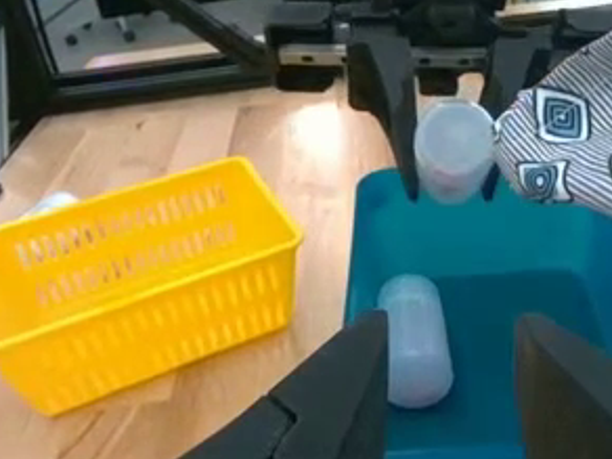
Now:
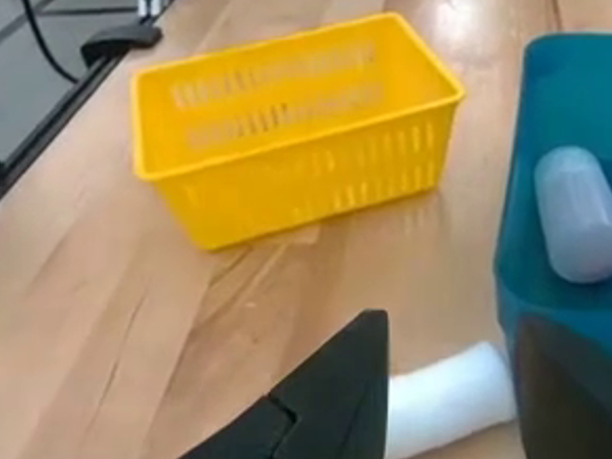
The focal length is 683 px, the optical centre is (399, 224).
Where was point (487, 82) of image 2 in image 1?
[333, 212]
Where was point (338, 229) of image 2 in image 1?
[192, 379]
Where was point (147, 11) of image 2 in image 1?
out of view
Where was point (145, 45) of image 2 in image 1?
out of view
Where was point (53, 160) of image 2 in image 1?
out of view
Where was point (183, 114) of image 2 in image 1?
[21, 277]
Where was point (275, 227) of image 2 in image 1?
[126, 386]
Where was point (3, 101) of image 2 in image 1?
out of view
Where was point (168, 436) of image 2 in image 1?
out of view
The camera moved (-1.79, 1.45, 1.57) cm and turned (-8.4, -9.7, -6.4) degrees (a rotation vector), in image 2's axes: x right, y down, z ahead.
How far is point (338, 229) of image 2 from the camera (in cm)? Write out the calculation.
In image 1: (192, 379)
Lens distortion: small
Without the rotation = (192, 379) rotated by (8.4, 9.7, 6.4) degrees = (306, 256)
Disparity in x = 306 - 338 = -32 px
Pixels from centre = 306 - 399 = -93 px
Depth = (focal length * move right - pixels from centre * move ahead) / disparity = (683 * (-1.79) - (-93) * 1.57) / (-32) = (-1222.57 - (-146.01)) / (-32) = -1076.56 / (-32) = 33.6 cm
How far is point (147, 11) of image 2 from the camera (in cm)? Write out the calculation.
In image 1: out of view, so can't triangulate
Depth ≈ 58.7 cm
